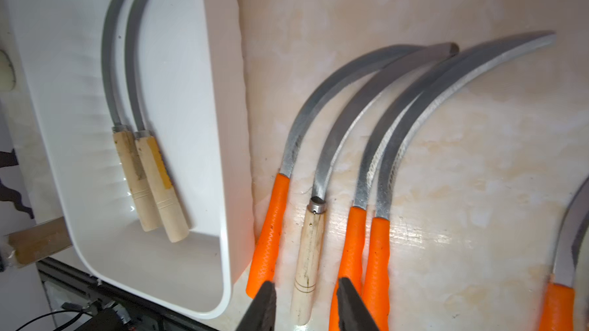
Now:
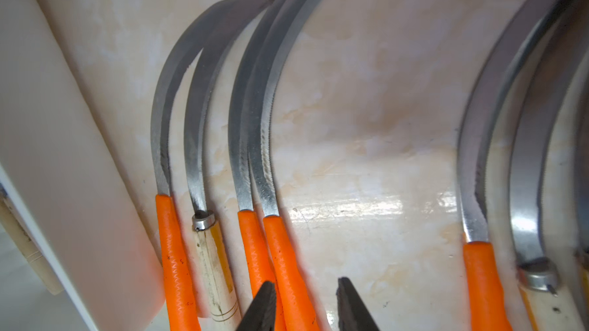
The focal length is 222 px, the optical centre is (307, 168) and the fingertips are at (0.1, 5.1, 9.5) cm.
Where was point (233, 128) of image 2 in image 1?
[373, 141]
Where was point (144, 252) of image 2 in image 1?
[246, 216]
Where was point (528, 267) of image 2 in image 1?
out of view
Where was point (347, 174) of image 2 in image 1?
[460, 202]
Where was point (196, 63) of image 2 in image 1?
[362, 84]
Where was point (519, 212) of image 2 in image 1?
out of view
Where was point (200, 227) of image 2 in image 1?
[316, 211]
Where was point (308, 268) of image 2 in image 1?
[393, 269]
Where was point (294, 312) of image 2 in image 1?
[372, 303]
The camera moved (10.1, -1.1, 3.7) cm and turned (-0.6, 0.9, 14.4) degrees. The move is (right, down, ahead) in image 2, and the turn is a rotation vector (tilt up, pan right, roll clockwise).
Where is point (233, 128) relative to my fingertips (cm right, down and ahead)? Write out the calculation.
Same point in image 1: (373, 141)
Lens distortion: small
Without the rotation = (373, 141) rotated by (0.6, -0.9, -14.4) degrees = (360, 124)
Disparity in x = 360 - 233 = 127 px
Pixels from centre = 360 - 307 = 53 px
Depth = (focal length * move right - pixels from centre * move ahead) / disparity = (222 * 10.1 - 53 * 3.7) / 127 = (2242.2 - 196.1) / 127 = 2046.1 / 127 = 16.1 cm
Right of the camera: about -5.3 cm
Down from the camera: about -2.7 cm
Offset = (right, down, depth) - fingertips = (-5.3, -2.7, 16.1) - (0.1, 5.1, 9.5) = (-5.4, -7.8, 6.6) cm
Is that point where the fingertips would close? no
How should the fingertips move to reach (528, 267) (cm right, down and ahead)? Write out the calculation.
Same point in image 1: out of view, so can't triangulate
Estimated depth: about 12.6 cm
Right of the camera: about 12.6 cm
Down from the camera: about 5.3 cm
Offset = (right, down, depth) - fingertips = (12.6, 5.3, 12.6) - (0.1, 5.1, 9.5) = (12.5, 0.2, 3.1) cm
Is that point where the fingertips would close? no
